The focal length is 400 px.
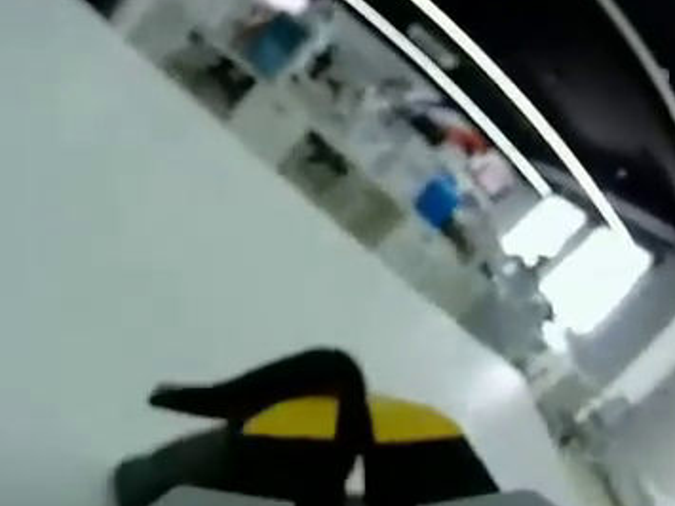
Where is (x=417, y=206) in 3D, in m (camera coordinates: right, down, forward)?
(0.516, -0.299, 2.574)

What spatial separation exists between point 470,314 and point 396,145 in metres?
1.210

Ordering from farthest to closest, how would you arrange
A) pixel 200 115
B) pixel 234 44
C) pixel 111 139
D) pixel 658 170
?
pixel 658 170 > pixel 234 44 > pixel 200 115 > pixel 111 139

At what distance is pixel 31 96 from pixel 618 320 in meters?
5.210

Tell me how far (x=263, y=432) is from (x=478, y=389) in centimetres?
88.6

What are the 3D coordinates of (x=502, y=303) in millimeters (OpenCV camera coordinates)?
(1083, 342, 2501)

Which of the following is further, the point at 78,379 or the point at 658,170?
the point at 658,170

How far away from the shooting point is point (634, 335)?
356.9cm

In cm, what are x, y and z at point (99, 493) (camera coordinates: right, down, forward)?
(-15.8, 16.2, 19.9)

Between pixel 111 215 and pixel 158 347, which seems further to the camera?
pixel 111 215

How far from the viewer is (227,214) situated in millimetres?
637

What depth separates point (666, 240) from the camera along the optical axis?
3900 millimetres

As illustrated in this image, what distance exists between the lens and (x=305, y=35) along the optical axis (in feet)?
6.539

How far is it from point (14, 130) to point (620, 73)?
3.681m

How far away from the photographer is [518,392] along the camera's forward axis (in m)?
1.065

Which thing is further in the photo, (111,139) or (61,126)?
(111,139)

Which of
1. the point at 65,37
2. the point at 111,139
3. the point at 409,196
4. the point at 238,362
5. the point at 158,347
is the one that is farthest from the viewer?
the point at 409,196

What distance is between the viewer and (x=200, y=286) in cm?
45.8

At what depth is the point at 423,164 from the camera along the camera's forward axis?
2.443 meters

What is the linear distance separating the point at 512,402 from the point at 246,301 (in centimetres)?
80.2

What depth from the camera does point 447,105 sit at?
6.208m

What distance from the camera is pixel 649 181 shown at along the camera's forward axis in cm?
333.4

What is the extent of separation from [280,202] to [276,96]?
1.503m
